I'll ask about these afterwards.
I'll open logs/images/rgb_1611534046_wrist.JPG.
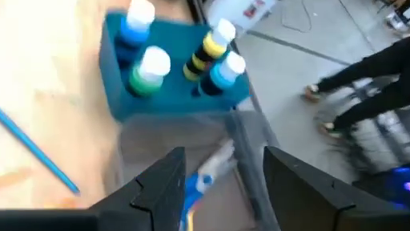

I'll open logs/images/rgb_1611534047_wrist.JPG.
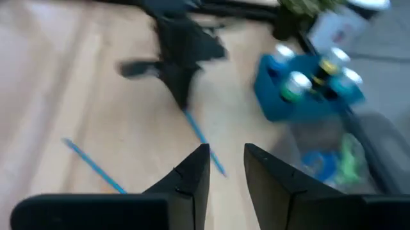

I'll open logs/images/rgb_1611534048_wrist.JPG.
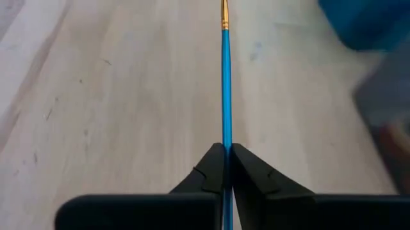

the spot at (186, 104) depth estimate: 0.18m
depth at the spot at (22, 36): 0.20m
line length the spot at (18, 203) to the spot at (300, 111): 0.23m
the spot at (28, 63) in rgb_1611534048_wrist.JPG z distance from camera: 0.19m
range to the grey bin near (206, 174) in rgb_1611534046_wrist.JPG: 0.33m
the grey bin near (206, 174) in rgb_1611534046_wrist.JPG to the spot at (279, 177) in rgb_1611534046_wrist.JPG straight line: 0.24m
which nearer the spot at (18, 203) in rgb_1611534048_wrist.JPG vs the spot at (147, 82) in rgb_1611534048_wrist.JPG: The spot at (18, 203) in rgb_1611534048_wrist.JPG
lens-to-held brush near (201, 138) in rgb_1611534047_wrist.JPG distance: 0.35m
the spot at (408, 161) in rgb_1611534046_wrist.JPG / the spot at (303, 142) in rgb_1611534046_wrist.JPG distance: 0.87m
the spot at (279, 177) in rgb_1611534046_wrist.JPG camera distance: 0.09m
